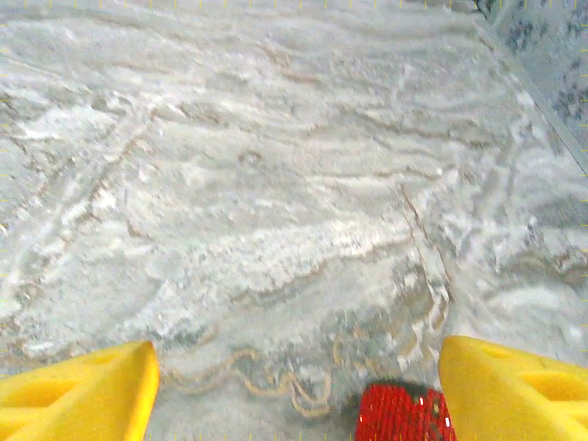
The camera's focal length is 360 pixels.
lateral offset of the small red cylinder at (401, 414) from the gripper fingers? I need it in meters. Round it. Best guess: 0.04 m to the right.
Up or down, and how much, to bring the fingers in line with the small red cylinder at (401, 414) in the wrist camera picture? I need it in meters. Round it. About 0.04 m down.
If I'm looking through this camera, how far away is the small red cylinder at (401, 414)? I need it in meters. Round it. About 0.12 m from the camera.
